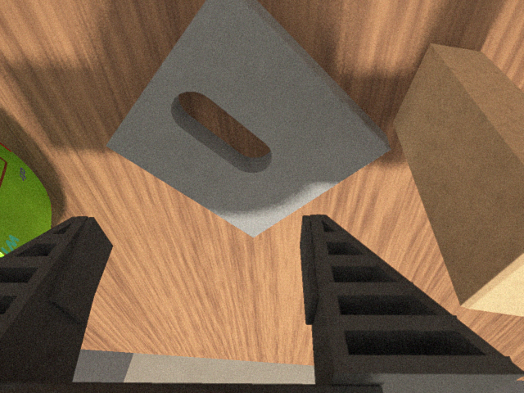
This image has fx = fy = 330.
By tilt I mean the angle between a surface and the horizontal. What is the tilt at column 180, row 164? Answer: approximately 0°
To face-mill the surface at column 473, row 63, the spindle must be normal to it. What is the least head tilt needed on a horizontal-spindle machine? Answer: approximately 0°
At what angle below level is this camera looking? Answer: approximately 45°
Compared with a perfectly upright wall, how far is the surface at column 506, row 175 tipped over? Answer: approximately 0°
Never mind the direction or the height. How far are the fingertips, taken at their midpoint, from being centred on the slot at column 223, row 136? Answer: approximately 2 cm
